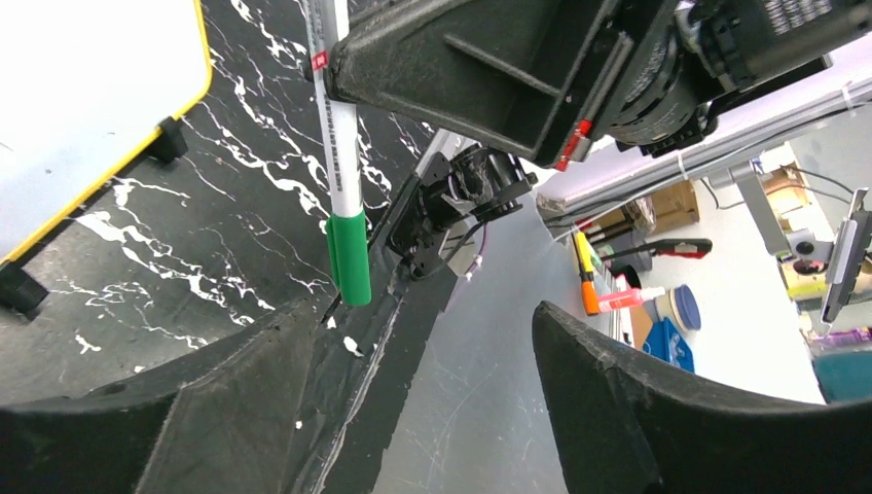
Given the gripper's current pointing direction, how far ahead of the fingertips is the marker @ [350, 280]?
1.1 cm
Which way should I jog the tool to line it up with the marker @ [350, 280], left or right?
left
